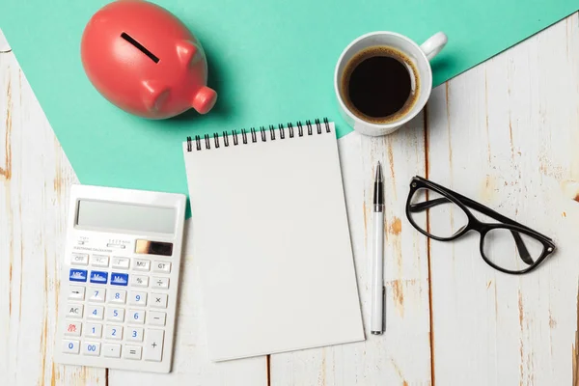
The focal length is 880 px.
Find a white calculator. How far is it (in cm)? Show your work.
Pixel: (120, 278)
Opposite edges: (110, 367), (127, 189)
Size in pixels = √((127 − 110)² + (367 − 189)²) = 179 px
Actual size ≈ 15.3 cm
Depth = focal length × actual size / size in pixels = 880 × 15.3 / 179 = 75.2 cm
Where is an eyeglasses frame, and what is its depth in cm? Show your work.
Pixel: (478, 224)
Opposite edges: (410, 191), (547, 255)
Size in pixels = √((547 − 410)² + (255 − 191)²) = 151 px
Actual size ≈ 13.1 cm
Depth = focal length × actual size / size in pixels = 880 × 13.1 / 151 = 76.3 cm
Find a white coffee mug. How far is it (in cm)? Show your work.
Pixel: (405, 49)
Opposite edges: (346, 121), (438, 32)
Size in pixels = √((438 − 346)² + (121 − 32)²) = 128 px
Actual size ≈ 10.5 cm
Depth = focal length × actual size / size in pixels = 880 × 10.5 / 128 = 72.2 cm
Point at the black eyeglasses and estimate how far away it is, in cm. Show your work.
Pixel: (458, 221)
Opposite edges: (408, 196), (543, 258)
Size in pixels = √((543 − 408)² + (258 − 196)²) = 149 px
Actual size ≈ 13.1 cm
Depth = focal length × actual size / size in pixels = 880 × 13.1 / 149 = 77.4 cm
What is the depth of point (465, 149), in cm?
78.0
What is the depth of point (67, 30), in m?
0.770
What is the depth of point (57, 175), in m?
0.778
